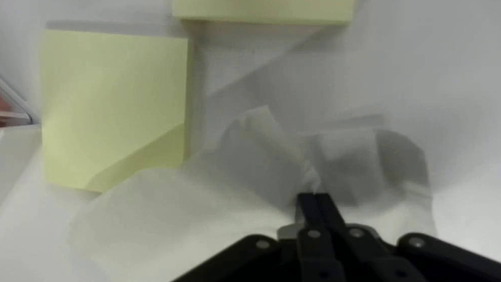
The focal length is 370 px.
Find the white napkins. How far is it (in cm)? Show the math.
Pixel: (167, 227)
Edges: (68, 235), (423, 153)
Apparent size = sqrt((423 - 68)^2 + (235 - 153)^2) = 364 px
Physical size: about 18.2 cm
Depth = focal length * physical size / apparent size = 370 * 18.2 / 364 = 18.5 cm
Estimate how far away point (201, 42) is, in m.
0.170
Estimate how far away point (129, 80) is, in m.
0.172
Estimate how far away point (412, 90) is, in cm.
15.5
